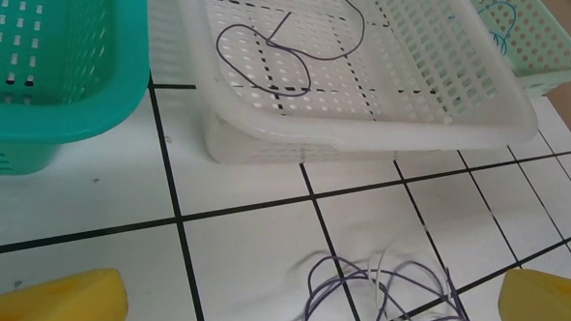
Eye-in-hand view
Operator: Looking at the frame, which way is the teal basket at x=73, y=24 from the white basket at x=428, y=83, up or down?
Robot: Up
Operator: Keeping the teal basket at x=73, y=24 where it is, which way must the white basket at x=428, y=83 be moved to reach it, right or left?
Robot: Left
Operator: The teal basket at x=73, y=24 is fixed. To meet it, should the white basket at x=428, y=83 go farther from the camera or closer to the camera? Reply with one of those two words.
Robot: Closer
